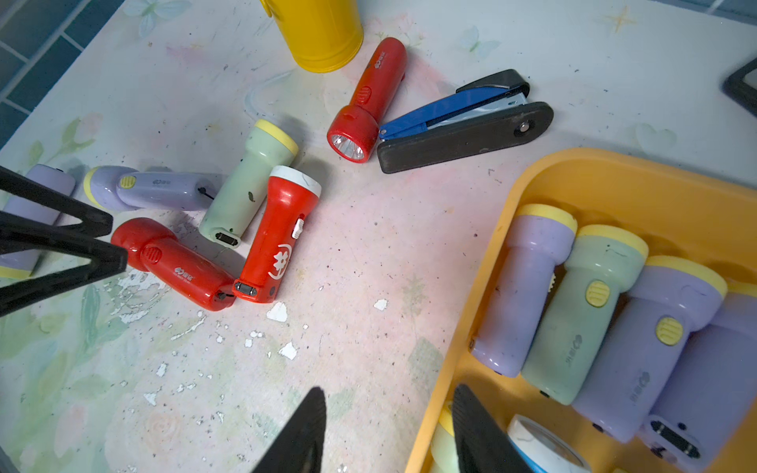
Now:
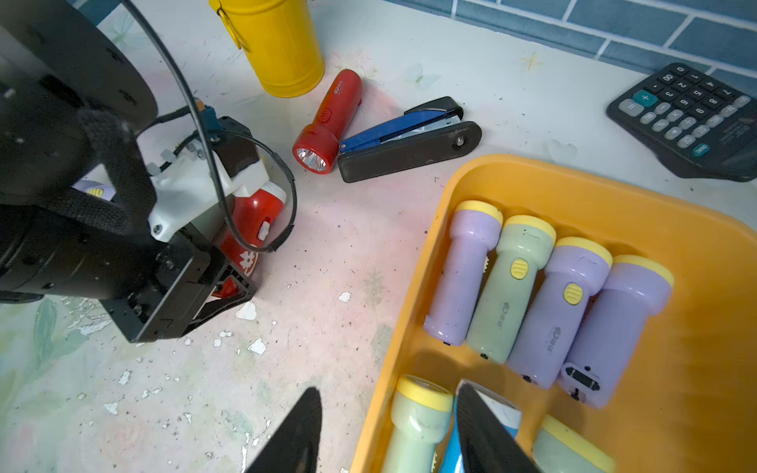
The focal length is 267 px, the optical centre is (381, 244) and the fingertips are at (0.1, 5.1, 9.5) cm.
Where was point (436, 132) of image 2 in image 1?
[495, 116]
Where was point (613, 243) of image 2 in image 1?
[720, 263]
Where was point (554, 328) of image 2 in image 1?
[640, 373]
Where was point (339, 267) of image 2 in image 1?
[375, 271]
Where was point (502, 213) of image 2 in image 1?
[576, 221]
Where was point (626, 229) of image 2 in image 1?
[739, 245]
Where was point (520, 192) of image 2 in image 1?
[600, 193]
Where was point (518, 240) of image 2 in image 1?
[598, 257]
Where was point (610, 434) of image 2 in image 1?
out of view
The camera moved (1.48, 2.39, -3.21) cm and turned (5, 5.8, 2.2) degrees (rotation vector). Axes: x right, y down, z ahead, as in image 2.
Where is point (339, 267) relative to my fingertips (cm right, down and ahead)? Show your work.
Same point in image 1: (375, 271)
Lens distortion: small
Without the rotation = (375, 271) rotated by (-5, -5.8, -2.2) degrees = (349, 296)
Parallax in y = 296 − 267 = 29 px
Pixels from centre = 296 − 244 = 52 px
Depth = (focal length × move down − pixels from centre × move ahead) / parallax = (267 × 2.39 − 52 × (-3.21)) / 29 = (638.13 − (-166.92)) / 29 = 805.05 / 29 = 27.8 cm
Right of the camera ≈ -4.4 cm
Down from the camera ≈ 2.2 cm
Offset = (right, down, depth) − fingertips = (-4.4, 2.2, 27.8) − (0.1, 5.1, 9.5) = (-4.5, -2.9, 18.3) cm
Between the fingers? no
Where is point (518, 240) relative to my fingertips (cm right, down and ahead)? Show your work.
Same point in image 1: (598, 257)
Lens distortion: small
Without the rotation = (598, 257) rotated by (-5, -5.8, -2.2) degrees = (558, 271)
Parallax in x = 558 − 518 = 40 px
Pixels from centre = 558 − 381 = 177 px
Depth = (focal length × move right − pixels from centre × move ahead) / parallax = (267 × 1.48 − 177 × (-3.21)) / 40 = (395.16 − (-568.17)) / 40 = 963.33 / 40 = 24.1 cm
Right of the camera = (x − centre x) × depth / focal length = (518 − 381) × 24.1 / 267 = 12.4 cm
Down from the camera = (y − centre y) × depth / focal length = (240 − 244) × 24.1 / 267 = -0.4 cm
Offset = (right, down, depth) − fingertips = (12.4, -0.4, 24.1) − (0.1, 5.1, 9.5) = (12.3, -5.5, 14.6) cm
Between the fingers? no
